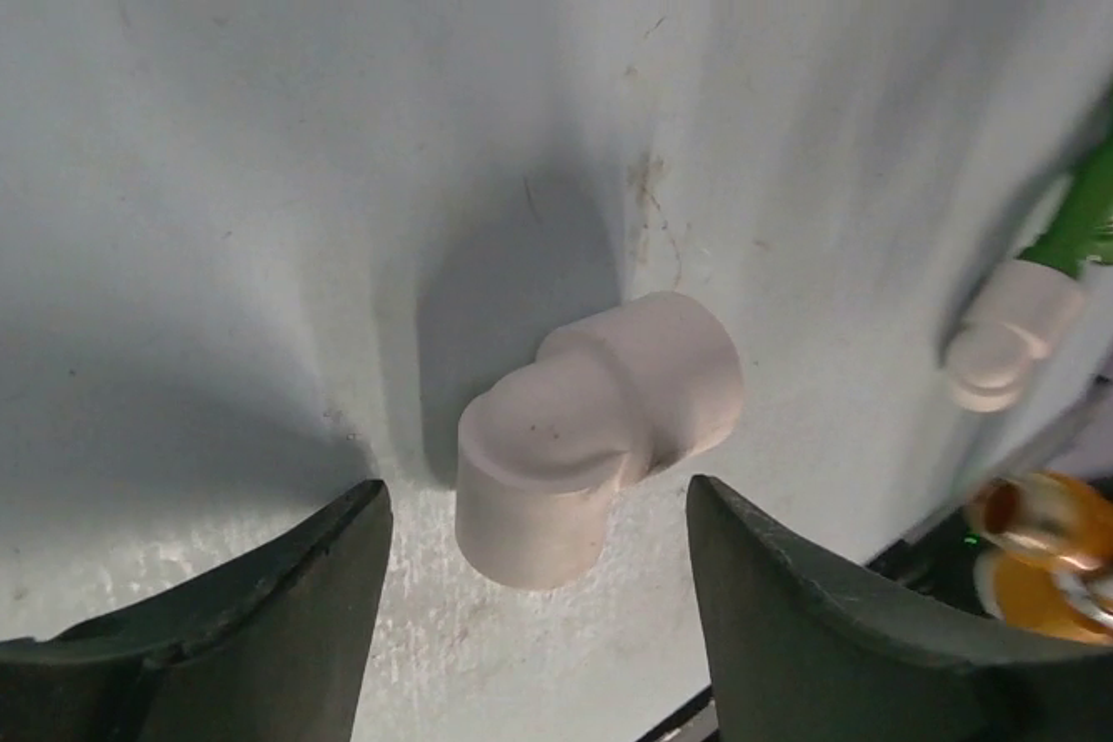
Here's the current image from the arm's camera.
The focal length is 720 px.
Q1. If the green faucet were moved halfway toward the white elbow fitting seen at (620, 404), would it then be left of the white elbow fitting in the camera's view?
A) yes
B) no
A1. B

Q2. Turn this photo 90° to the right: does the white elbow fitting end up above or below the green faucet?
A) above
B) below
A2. A

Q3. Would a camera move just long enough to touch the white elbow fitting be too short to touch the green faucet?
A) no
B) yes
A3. B

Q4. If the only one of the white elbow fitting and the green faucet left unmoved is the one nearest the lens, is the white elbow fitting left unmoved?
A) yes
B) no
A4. A

